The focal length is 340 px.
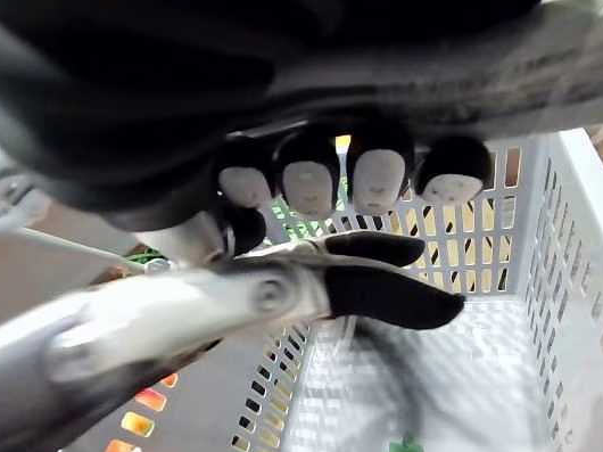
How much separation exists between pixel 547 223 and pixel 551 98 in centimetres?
17.1

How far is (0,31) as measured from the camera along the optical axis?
0.045m

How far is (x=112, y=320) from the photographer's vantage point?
0.100m

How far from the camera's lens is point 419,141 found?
0.083 meters

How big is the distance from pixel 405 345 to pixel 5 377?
312 millimetres

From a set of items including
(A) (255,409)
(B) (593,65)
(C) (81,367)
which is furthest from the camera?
(A) (255,409)

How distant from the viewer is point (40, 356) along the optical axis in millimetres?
96

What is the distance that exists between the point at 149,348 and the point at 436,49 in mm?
104

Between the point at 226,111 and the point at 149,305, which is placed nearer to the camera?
the point at 226,111

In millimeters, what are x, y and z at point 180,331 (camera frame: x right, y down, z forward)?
(-36, 31, 102)

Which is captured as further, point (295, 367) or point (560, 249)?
point (295, 367)

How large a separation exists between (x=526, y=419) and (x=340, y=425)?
14.7cm

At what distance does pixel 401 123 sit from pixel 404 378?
295 mm

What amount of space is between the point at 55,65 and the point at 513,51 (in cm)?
7.5

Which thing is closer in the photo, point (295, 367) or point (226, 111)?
point (226, 111)

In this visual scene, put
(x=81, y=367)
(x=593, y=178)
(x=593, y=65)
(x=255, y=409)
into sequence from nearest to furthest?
(x=593, y=65) → (x=81, y=367) → (x=593, y=178) → (x=255, y=409)

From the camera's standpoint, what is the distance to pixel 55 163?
61 millimetres

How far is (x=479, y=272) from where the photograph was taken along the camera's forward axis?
0.312 meters

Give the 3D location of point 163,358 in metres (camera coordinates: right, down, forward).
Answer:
(-0.041, 0.039, 0.103)

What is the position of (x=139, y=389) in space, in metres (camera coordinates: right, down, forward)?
(-0.049, 0.050, 0.106)

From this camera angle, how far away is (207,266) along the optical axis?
0.108 meters

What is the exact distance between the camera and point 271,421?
0.303 m

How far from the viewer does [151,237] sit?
8.6 cm
